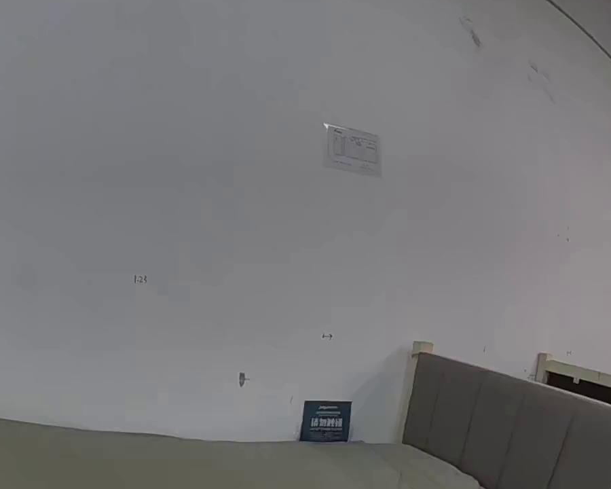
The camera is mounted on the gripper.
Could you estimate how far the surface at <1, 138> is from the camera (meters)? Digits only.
0.953
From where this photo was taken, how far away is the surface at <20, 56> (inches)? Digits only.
39.4
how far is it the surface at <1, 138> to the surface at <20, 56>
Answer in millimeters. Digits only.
326
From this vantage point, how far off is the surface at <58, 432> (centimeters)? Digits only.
80.9
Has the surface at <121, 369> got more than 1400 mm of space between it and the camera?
no
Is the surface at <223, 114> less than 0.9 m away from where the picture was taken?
no
